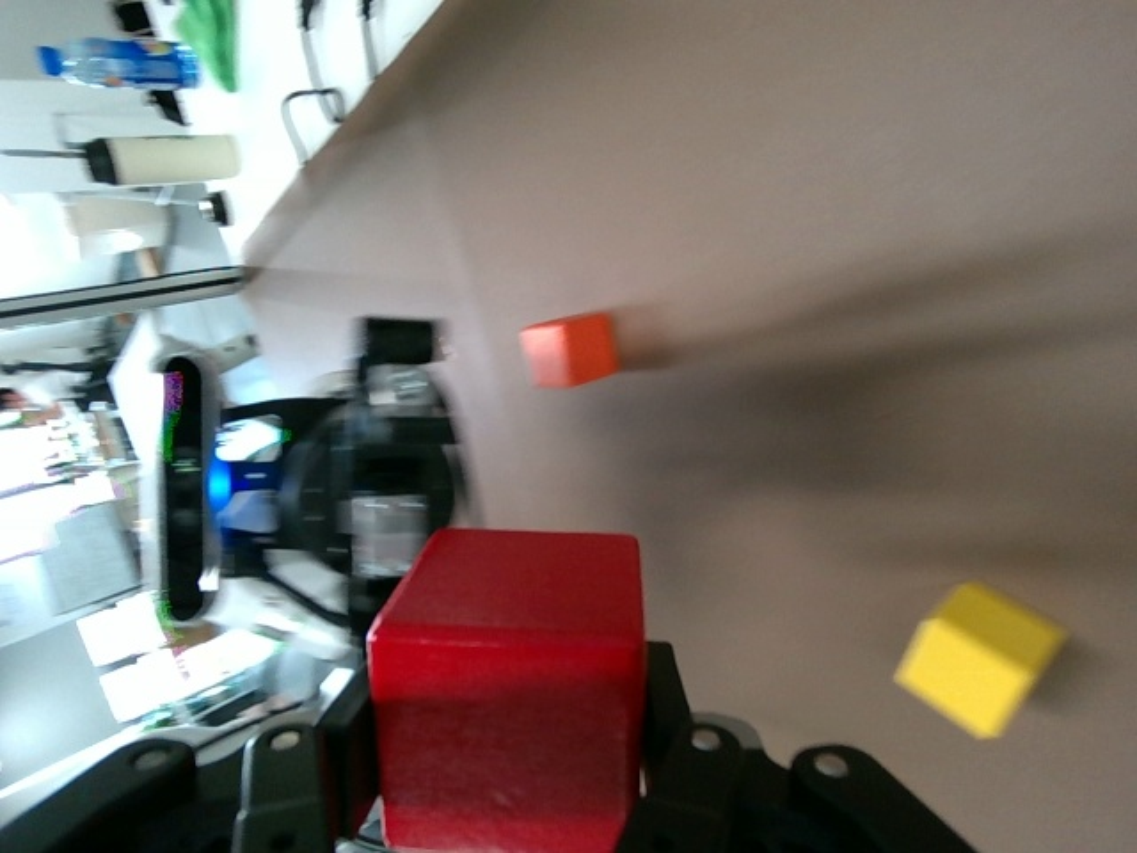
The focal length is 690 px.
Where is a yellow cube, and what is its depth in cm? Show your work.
Position in the image: (977, 656)
Edges: (939, 710), (1013, 601)
Apparent size = sqrt((1013 - 939)^2 + (710 - 601)^2) = 132 px
Physical size ≈ 6.9 cm
Depth = focal length * physical size / apparent size = 690 * 6.9 / 132 = 36.1 cm
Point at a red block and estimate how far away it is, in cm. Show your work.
Position in the image: (507, 644)
Edges: (372, 690), (644, 690)
Apparent size = 644 - 372 = 272 px
Physical size ≈ 5.2 cm
Depth = focal length * physical size / apparent size = 690 * 5.2 / 272 = 13.2 cm
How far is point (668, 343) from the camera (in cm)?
49.5
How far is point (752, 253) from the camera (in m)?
0.421
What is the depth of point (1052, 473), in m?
0.329
